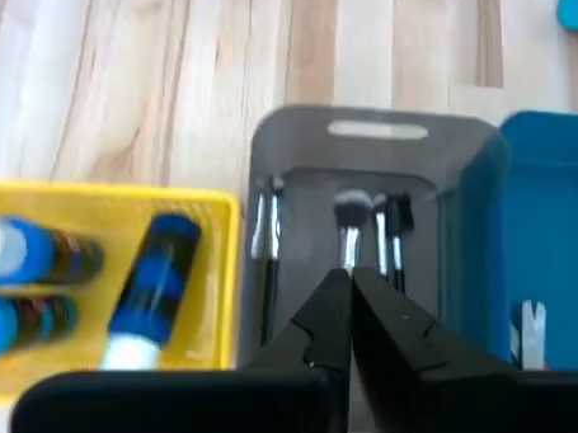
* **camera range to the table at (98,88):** 0.302 m.
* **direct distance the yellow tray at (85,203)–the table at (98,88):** 0.102 m.
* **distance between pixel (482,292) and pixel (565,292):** 0.088 m.
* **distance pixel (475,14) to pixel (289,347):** 0.342 m.
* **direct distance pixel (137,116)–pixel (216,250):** 0.113 m.
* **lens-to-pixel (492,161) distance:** 0.231 m.
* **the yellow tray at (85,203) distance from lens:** 0.247 m.
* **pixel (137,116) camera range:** 0.298 m.
